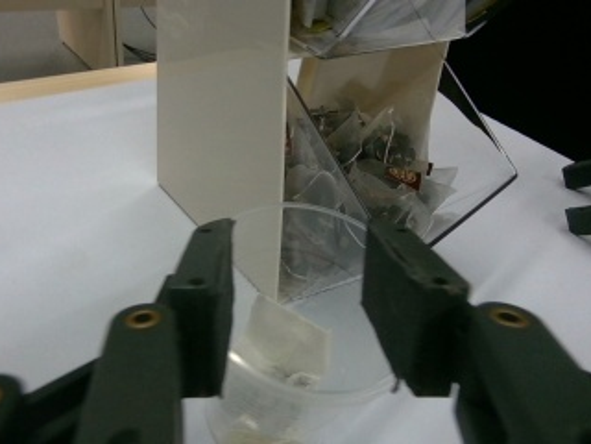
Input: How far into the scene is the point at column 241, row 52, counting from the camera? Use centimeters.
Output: About 17 cm.
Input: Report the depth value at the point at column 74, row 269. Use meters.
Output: About 0.21 m.
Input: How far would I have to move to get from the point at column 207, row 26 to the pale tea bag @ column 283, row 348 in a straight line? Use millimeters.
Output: About 144 mm.
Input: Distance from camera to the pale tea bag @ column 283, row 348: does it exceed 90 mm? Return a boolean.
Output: True
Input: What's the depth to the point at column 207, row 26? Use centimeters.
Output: About 18 cm.
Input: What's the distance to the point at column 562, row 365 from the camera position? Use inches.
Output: About 2 in.
